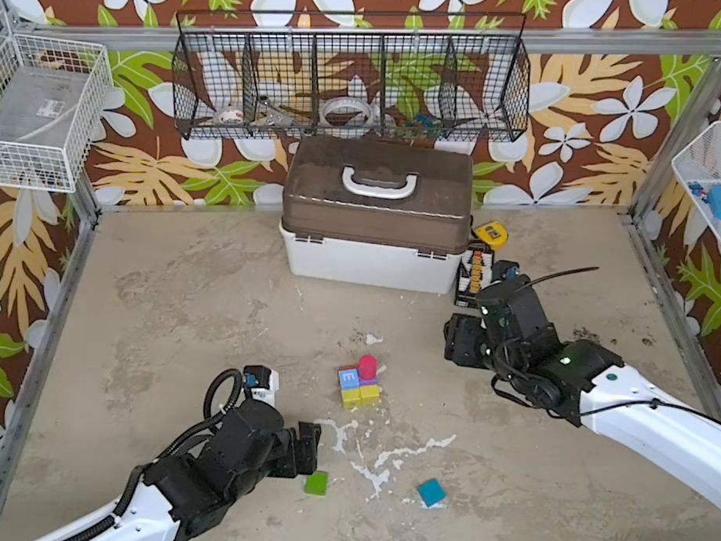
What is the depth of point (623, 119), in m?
1.10
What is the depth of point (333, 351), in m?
1.01
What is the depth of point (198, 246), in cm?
116.6
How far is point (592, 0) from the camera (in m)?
0.92
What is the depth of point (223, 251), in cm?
116.5
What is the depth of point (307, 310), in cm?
107.3
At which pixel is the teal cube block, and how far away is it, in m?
(432, 492), 0.863 m
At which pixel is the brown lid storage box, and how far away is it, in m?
(361, 213), 0.939 m
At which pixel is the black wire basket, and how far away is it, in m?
(317, 76), 0.985 m
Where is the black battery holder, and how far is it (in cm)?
(475, 272), 110.3 cm
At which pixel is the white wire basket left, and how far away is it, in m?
(30, 111), 0.873 m
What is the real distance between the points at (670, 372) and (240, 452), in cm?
77.2
